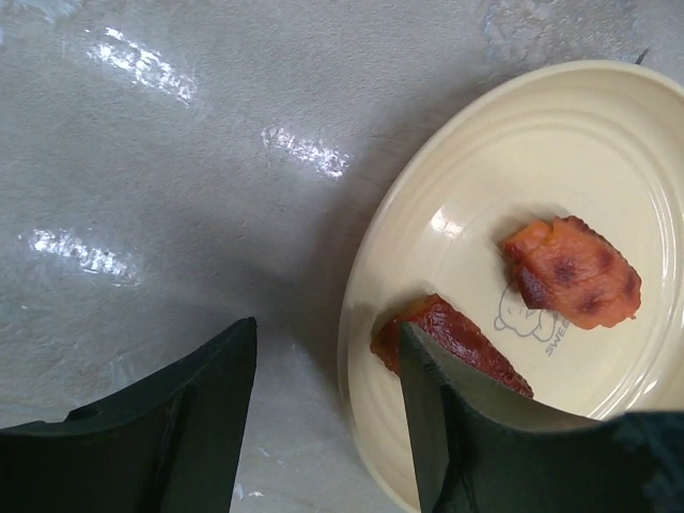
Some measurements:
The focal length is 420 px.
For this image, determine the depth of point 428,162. 14.4 centimeters
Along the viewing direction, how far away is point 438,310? 16.0 centimeters
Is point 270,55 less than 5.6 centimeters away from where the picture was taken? No
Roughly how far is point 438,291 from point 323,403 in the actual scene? 6.7 centimeters
